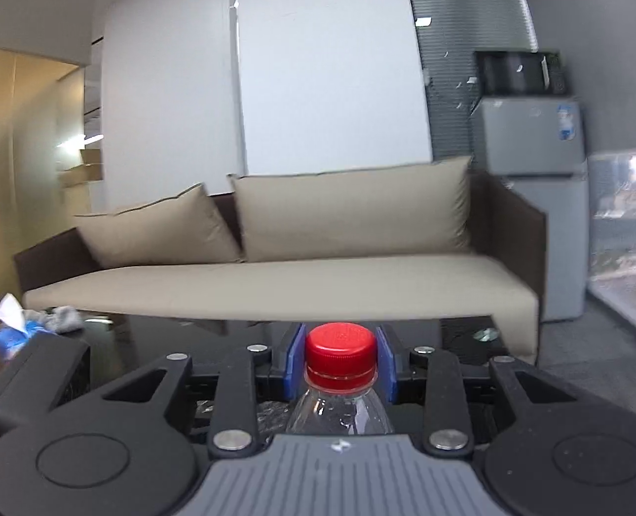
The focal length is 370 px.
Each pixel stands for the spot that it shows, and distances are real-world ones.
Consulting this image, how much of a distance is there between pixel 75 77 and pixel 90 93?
1.089ft

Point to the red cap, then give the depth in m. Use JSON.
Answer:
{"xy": [341, 348], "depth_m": 0.125}

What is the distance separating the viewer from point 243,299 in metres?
1.03

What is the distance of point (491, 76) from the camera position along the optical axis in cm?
143.9

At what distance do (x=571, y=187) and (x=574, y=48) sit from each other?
0.69 meters

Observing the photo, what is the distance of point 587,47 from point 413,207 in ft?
3.65

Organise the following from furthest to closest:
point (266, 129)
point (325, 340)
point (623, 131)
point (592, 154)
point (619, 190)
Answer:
1. point (266, 129)
2. point (592, 154)
3. point (619, 190)
4. point (623, 131)
5. point (325, 340)

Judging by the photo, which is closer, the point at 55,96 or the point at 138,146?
the point at 138,146

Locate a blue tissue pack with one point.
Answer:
(12, 334)

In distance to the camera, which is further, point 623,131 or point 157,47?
point 157,47

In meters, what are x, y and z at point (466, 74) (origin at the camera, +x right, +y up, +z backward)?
(0.850, 1.072, -1.815)

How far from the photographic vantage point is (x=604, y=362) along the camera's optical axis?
103.1 cm

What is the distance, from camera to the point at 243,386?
8.1cm

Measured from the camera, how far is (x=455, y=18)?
68.92 inches

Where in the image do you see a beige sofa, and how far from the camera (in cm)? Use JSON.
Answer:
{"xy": [295, 276], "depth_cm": 121.6}

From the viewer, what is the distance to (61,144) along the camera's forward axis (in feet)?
10.31

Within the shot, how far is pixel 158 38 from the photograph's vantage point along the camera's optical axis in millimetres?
1767

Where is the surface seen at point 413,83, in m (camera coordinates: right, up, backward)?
(0.437, 0.822, -1.540)

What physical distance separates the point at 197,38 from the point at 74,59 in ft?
7.49

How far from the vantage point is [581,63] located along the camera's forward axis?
116.6 centimetres
